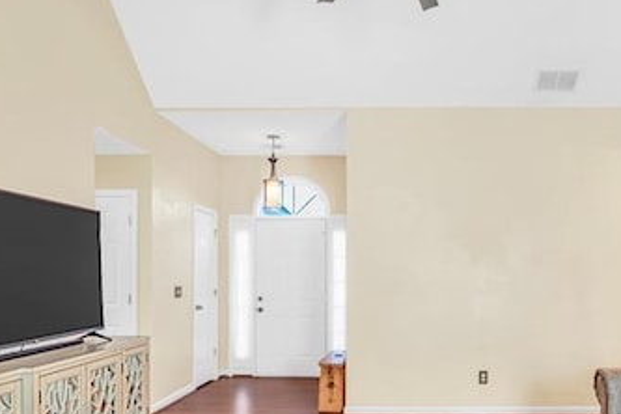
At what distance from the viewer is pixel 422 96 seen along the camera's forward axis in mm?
5051

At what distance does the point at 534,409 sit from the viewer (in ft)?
15.6

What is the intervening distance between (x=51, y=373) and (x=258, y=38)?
9.37 feet

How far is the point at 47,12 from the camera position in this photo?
3.93 m

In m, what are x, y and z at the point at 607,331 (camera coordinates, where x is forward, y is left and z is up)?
(4.74, -2.56, -1.07)

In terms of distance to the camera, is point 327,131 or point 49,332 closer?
point 49,332

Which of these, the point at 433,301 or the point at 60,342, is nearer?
the point at 60,342

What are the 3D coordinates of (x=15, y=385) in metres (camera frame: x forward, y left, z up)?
(2.85, 1.32, -0.82)

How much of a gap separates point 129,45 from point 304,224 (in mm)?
2820

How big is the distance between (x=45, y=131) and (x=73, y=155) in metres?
0.32

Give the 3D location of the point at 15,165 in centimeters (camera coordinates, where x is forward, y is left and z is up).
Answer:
(361, 162, 22)

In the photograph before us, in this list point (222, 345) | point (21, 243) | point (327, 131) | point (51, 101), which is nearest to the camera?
point (21, 243)

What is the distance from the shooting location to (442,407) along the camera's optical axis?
15.9 ft

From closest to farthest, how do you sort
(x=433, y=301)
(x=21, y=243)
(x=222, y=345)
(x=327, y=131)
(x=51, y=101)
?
(x=21, y=243) → (x=51, y=101) → (x=433, y=301) → (x=327, y=131) → (x=222, y=345)

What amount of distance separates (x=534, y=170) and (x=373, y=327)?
1952 millimetres

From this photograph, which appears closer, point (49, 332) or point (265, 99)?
point (49, 332)

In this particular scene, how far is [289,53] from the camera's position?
4.87 m

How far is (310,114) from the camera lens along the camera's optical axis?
5.34 meters

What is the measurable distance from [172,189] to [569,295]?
376 cm

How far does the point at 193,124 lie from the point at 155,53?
0.92 m

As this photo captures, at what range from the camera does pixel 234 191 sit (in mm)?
7144

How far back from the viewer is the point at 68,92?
4.15 meters

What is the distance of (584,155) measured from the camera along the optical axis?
4927 millimetres
